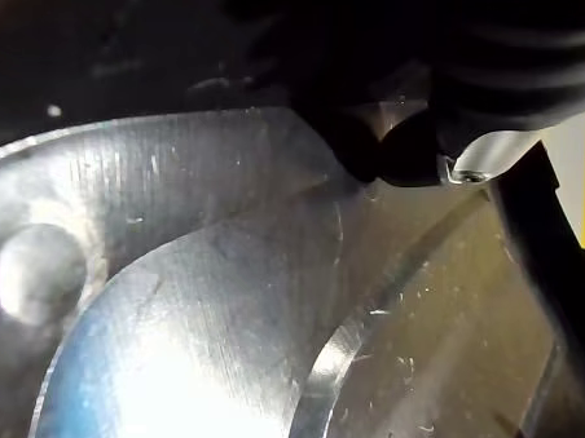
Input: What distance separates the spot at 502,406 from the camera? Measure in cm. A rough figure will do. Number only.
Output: 17
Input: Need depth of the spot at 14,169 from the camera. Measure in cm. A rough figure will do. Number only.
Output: 10
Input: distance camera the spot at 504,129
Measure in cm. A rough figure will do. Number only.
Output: 9
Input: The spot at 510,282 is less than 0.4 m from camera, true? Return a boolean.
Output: True
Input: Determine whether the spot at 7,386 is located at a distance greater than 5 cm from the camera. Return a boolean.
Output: True
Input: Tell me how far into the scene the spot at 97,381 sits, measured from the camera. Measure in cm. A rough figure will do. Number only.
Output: 10
